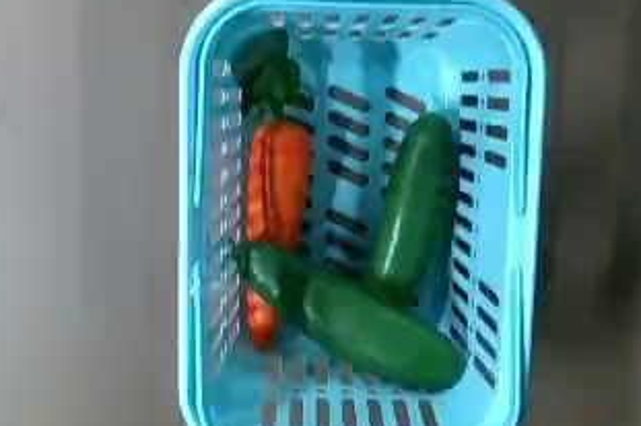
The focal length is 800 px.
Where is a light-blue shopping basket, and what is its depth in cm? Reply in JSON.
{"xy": [205, 237], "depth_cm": 44.9}
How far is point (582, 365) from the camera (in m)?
0.611
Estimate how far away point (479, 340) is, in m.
0.506
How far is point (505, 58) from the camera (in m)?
0.458
